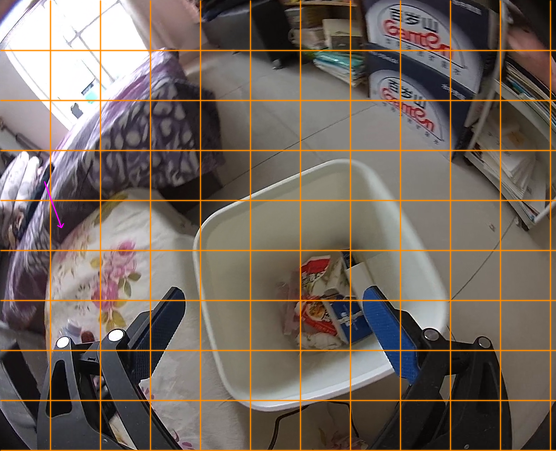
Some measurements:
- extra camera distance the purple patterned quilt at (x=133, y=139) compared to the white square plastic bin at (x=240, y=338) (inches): 5
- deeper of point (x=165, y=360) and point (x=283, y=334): point (x=283, y=334)
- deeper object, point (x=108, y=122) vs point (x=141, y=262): point (x=108, y=122)
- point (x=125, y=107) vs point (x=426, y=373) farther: point (x=125, y=107)
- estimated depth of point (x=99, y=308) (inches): 10
